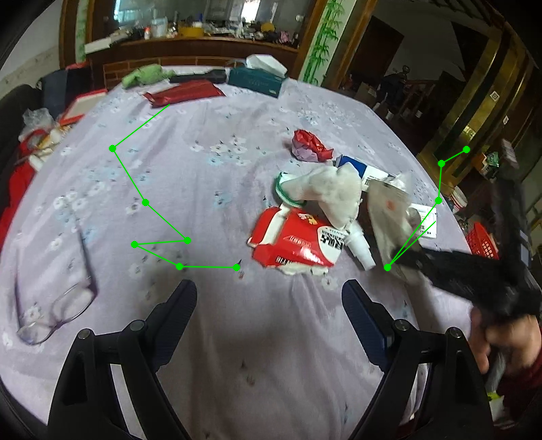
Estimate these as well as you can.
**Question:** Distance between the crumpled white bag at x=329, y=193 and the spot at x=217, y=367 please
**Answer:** about 0.187 m

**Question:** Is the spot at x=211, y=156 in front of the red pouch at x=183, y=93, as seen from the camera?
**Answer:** yes

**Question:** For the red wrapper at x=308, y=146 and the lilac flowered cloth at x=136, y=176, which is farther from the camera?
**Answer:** the red wrapper

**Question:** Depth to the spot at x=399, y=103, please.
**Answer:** about 2.432 m

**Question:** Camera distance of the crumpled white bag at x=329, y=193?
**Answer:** about 0.194 m

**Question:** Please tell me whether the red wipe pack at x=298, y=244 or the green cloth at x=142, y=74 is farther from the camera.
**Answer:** the green cloth

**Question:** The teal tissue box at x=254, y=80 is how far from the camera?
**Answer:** about 0.431 m

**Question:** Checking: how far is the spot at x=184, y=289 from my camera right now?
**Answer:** about 0.106 m

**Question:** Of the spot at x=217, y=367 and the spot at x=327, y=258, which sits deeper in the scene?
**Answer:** the spot at x=327, y=258

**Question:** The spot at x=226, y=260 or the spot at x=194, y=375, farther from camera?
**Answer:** the spot at x=226, y=260

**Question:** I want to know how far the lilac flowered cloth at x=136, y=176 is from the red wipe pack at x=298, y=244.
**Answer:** about 0.218 m

